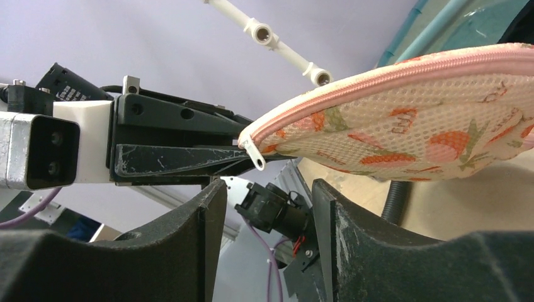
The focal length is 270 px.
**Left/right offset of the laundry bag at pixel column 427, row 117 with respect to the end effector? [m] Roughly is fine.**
0.07 m right

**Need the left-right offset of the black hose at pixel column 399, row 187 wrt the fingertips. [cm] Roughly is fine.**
19 cm right

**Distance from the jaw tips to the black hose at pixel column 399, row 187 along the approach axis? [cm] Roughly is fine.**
approx. 14 cm

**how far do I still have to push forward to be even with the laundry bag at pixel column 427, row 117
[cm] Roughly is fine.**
approx. 1 cm

